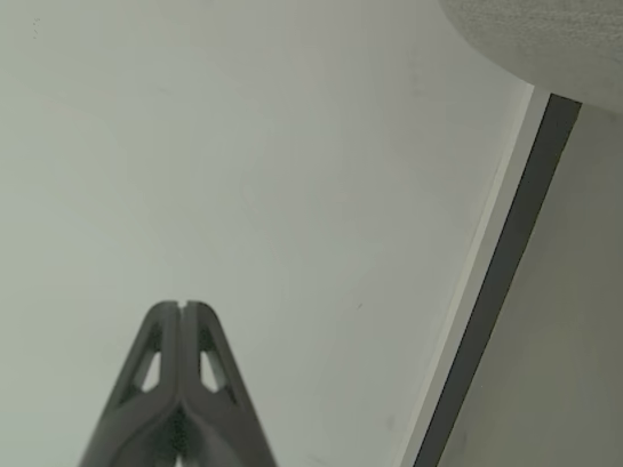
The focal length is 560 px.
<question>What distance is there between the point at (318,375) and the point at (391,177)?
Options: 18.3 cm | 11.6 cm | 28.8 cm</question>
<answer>28.8 cm</answer>
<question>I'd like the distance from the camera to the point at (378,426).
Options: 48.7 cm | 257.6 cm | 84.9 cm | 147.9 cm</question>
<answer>84.9 cm</answer>
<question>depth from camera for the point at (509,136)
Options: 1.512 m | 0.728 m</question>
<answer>0.728 m</answer>
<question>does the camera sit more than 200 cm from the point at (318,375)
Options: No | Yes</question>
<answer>No</answer>
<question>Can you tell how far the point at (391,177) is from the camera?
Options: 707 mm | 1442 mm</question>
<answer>707 mm</answer>
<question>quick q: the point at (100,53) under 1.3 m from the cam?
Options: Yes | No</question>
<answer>Yes</answer>
